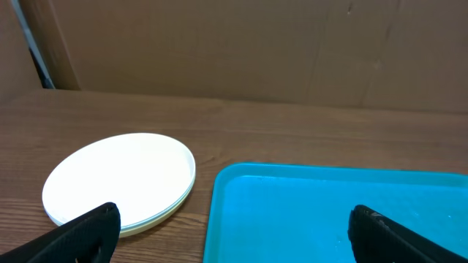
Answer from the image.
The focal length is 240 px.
* **TCP to the plates at (121, 179) along tool axis (meters):** 0.201
* **jaw tip to the tray at (307, 212) distance (meters):** 0.242
* **left or right the plates at (121, 179):** left
